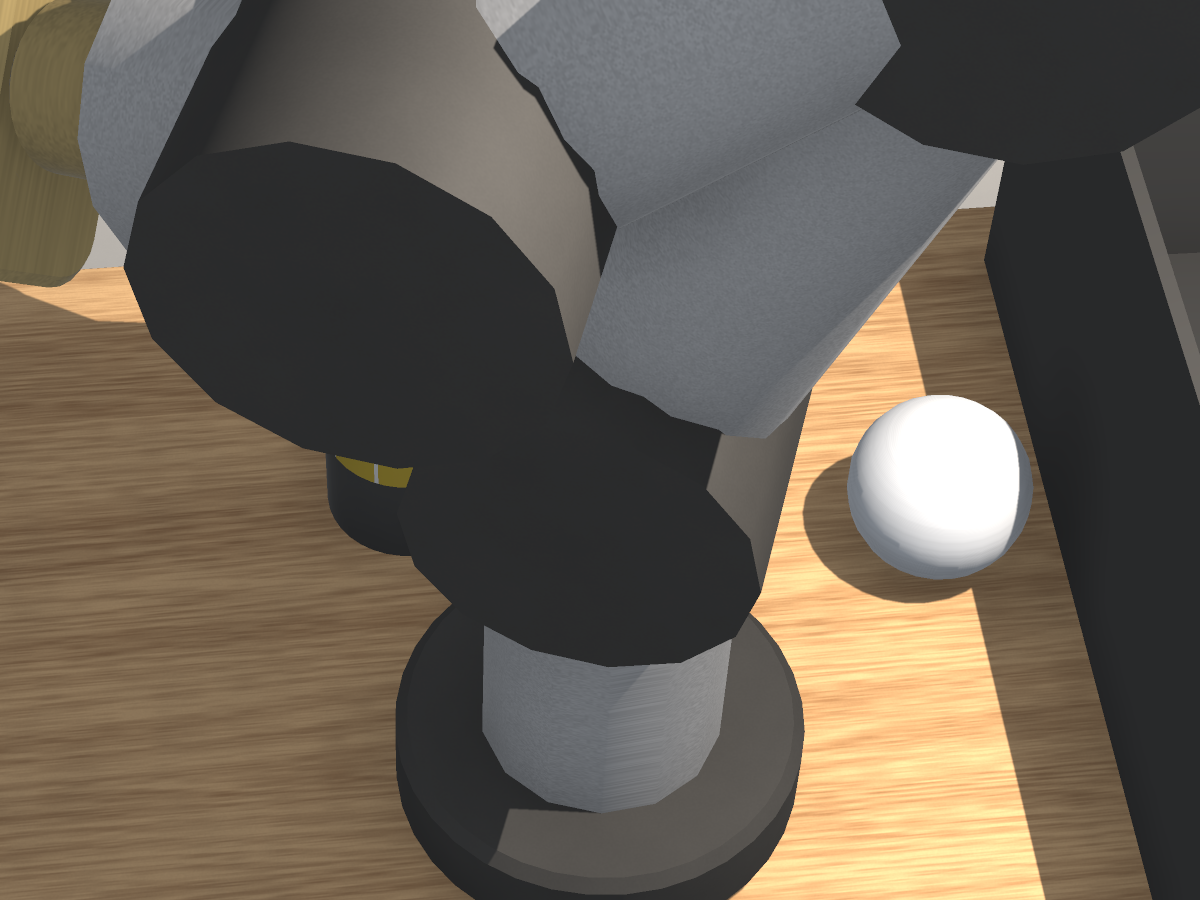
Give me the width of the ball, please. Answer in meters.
~0.066 metres.

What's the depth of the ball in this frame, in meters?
~1.018 metres.

